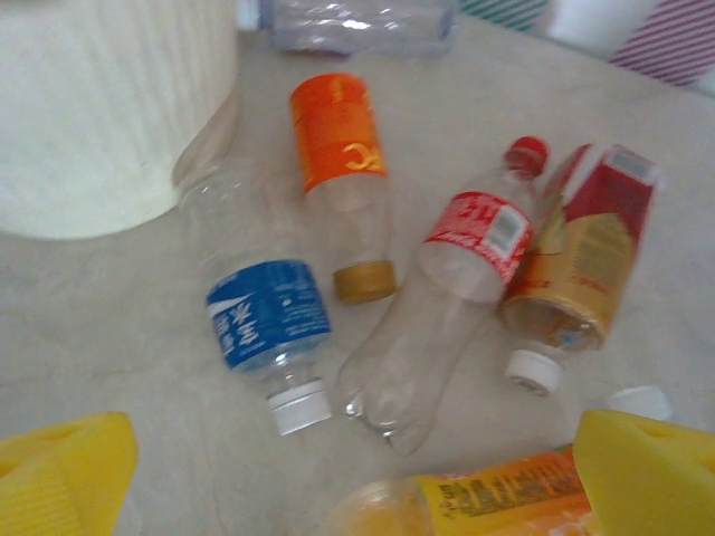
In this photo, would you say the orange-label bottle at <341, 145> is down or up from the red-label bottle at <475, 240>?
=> up
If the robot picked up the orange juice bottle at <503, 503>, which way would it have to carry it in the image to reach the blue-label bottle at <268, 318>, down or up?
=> up
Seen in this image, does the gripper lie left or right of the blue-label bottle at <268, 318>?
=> right
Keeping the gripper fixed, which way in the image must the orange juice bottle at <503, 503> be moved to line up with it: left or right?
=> left
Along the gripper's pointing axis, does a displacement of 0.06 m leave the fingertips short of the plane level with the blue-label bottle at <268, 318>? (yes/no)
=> yes
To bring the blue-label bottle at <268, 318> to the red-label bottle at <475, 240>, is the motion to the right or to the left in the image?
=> right
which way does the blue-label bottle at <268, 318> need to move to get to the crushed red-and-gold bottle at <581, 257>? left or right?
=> right
